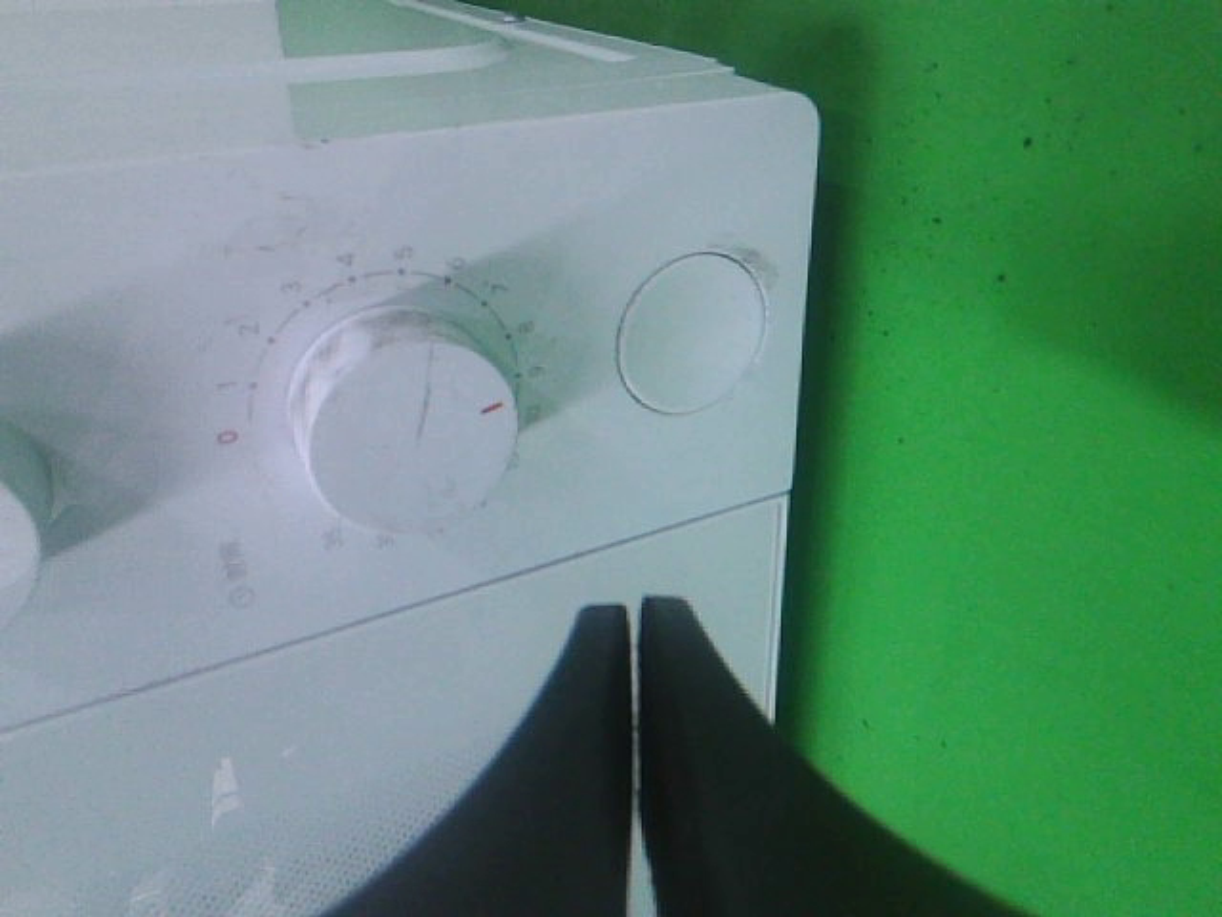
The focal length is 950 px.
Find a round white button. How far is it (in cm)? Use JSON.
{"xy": [690, 329], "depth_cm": 19.2}
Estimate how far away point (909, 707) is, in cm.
21.9
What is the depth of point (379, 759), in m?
0.207
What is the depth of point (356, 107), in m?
0.171
